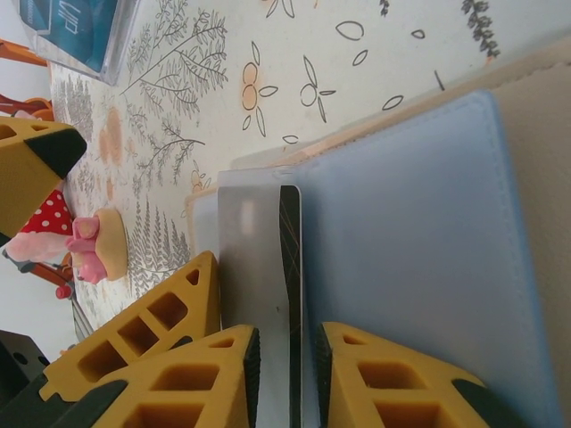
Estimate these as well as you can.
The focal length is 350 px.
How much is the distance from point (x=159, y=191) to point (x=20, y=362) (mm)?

108

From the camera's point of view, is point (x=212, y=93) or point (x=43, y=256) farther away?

point (x=43, y=256)

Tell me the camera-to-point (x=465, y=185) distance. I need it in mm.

67

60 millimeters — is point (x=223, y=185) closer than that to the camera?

no

